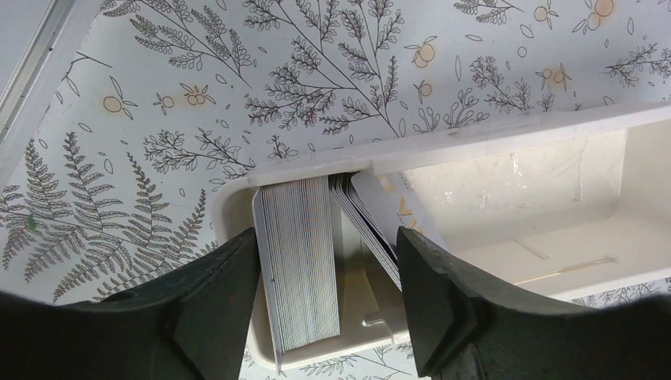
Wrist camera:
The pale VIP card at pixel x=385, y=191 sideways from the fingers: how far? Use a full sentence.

The side offset from the fingertips to the pale VIP card at pixel x=385, y=191 works out to 0.023 metres right.

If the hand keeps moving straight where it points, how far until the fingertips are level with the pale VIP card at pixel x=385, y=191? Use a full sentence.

The fingertips would draw even with the pale VIP card at pixel x=385, y=191 after a forward move of 0.012 metres.

